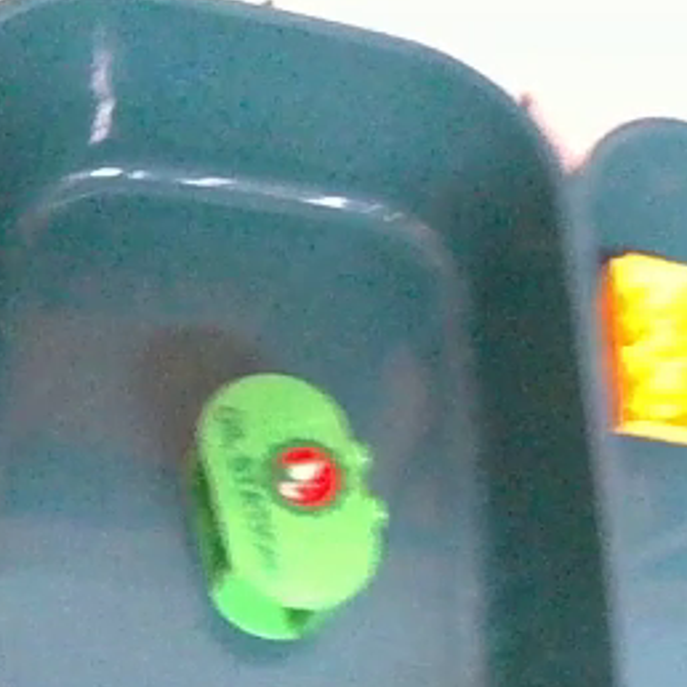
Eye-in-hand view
> Suppose the robot spins its wrist half a turn around the camera's viewing axis. Would the green lego near (286,520) then appear right or left of the yellow-orange brick near (669,342)?
right
> To move the yellow-orange brick near (669,342) farther from the frame's centre, would a right or left pan of the camera help?
left
> If you cropped rows off the top of the photo one at a time, which of the yellow-orange brick near (669,342) or the green lego near (286,520) would disappear first?
the yellow-orange brick
